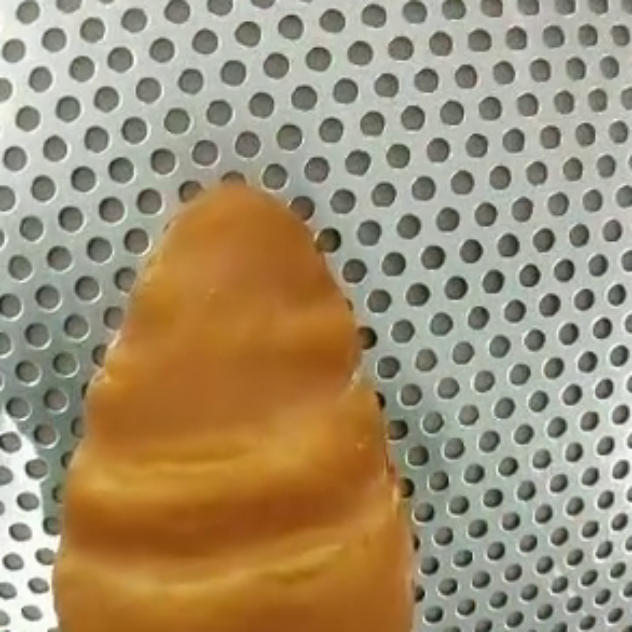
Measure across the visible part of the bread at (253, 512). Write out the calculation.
True size ≈ 6.2 cm
Opposite edges: (65, 488), (409, 532)
Apparent size = √((409 − 65)² + (532 − 488)²) = 347 px
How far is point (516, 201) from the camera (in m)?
0.15
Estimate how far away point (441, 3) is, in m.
0.13
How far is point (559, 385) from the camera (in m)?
0.16
